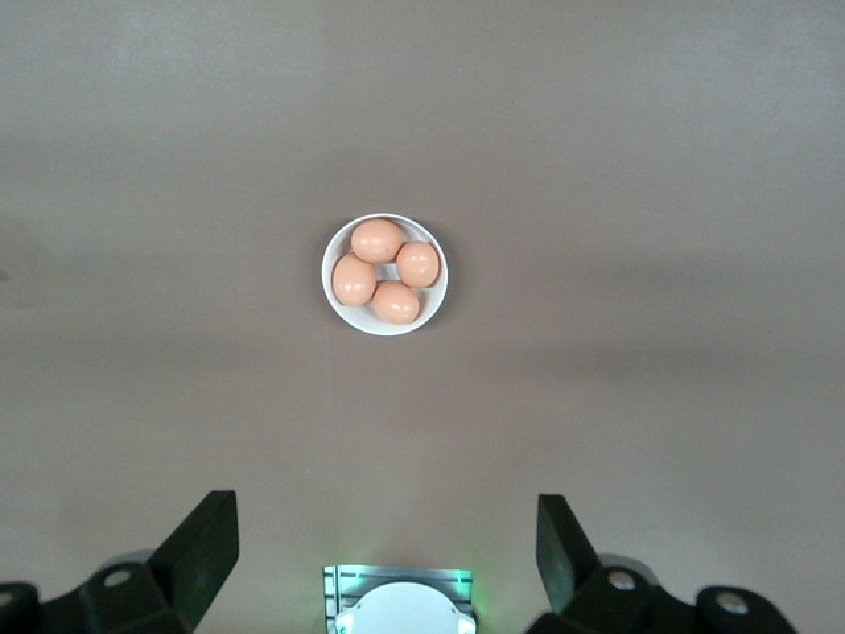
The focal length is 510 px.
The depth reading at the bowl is 20 inches.
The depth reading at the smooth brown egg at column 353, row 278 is 19 inches.
